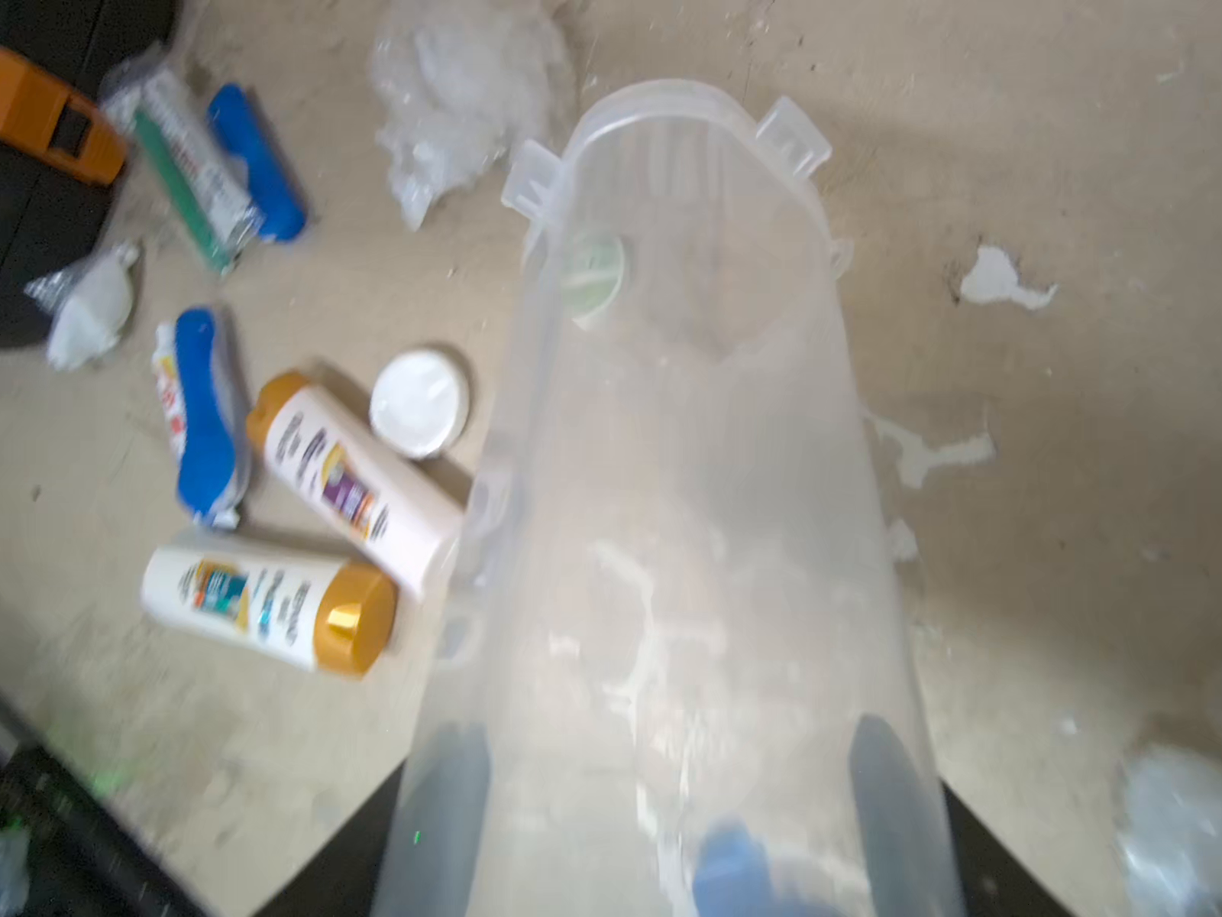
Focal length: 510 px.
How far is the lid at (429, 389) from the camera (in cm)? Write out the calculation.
Actual span: about 4.6 cm
Endpoints: (388, 444), (452, 360)
Span in the image = sqrt((452 - 388)^2 + (444 - 360)^2) = 106 px
Distance from the camera = focal length * actual span / span in the image = 510 * 4.6 / 106 = 22.1 cm
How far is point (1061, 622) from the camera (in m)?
0.17
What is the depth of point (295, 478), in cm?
23.0
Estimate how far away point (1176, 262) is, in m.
0.18
